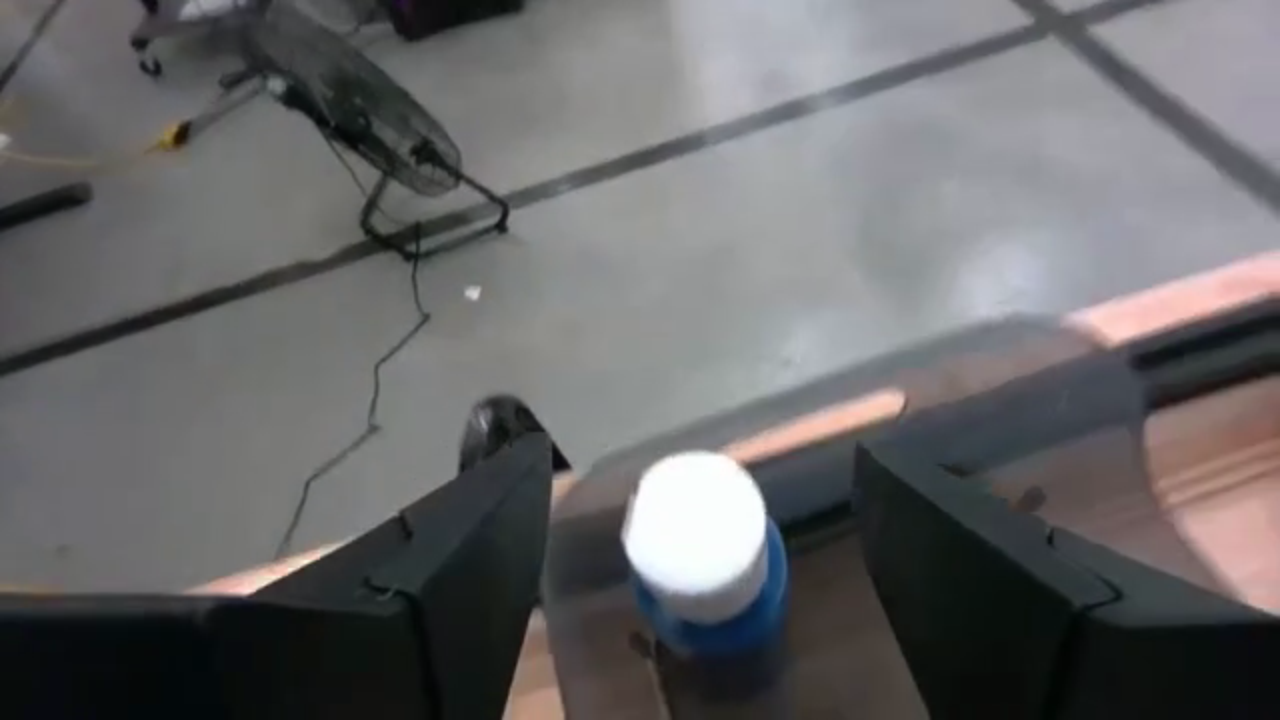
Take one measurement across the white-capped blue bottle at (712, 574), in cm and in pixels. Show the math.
Real size ~ 2.9 cm
Edges: (637, 593), (785, 556)
Size in the image = sqrt((785 - 637)**2 + (593 - 556)**2) = 153 px
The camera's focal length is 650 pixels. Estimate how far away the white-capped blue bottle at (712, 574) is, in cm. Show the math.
Depth = focal length * real size / size in the image = 650 * 2.9 / 153 = 12.3 cm
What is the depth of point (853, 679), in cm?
18.5
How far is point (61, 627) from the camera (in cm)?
3.5
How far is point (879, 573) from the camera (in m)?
0.10
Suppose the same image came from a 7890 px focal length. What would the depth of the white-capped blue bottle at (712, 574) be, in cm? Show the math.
Depth = focal length * real size / size in the image = 7890 * 2.9 / 153 = 149.5 cm
